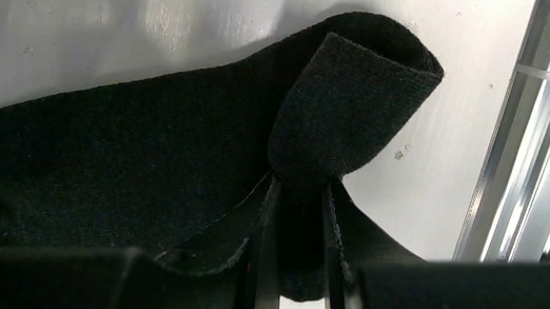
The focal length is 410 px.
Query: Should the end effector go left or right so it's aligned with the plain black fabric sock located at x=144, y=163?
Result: Confirmed: left.
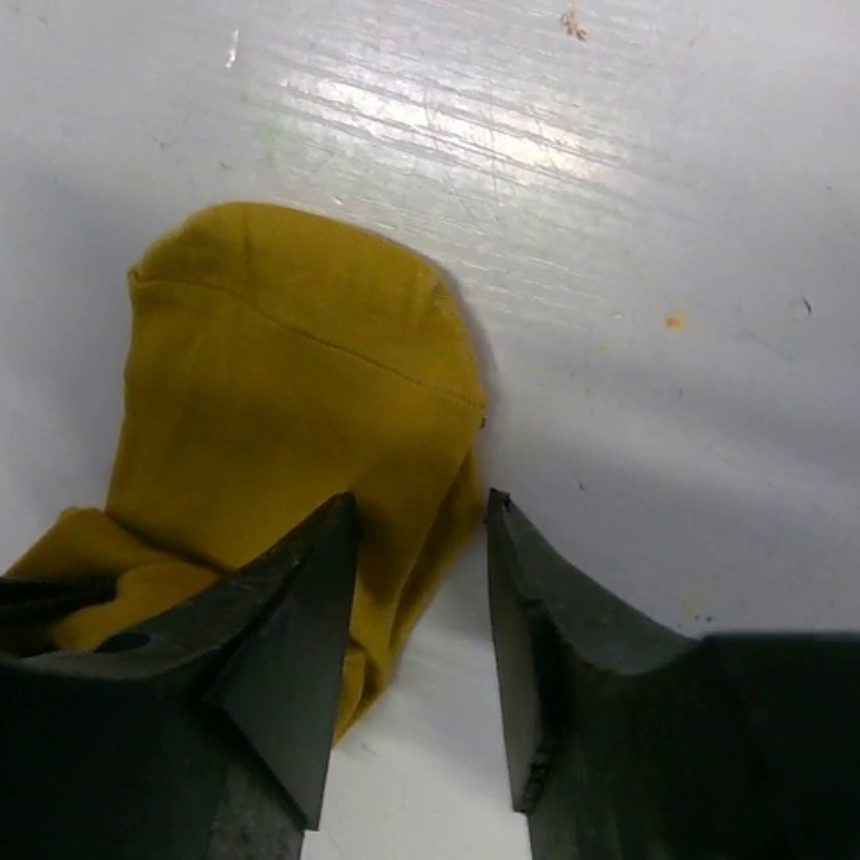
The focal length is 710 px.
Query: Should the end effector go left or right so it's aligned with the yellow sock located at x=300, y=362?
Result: Confirmed: left.
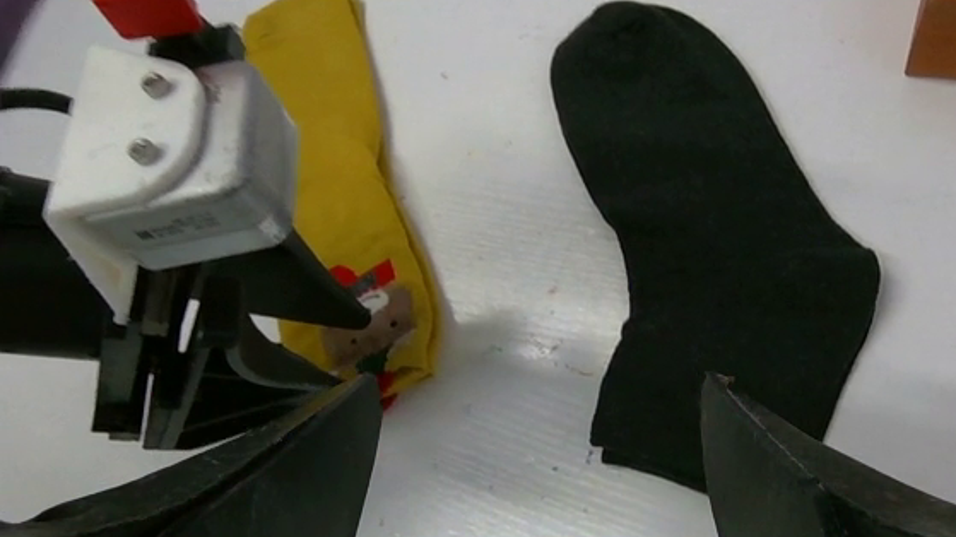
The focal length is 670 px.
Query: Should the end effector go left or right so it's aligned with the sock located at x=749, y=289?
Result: Confirmed: right.
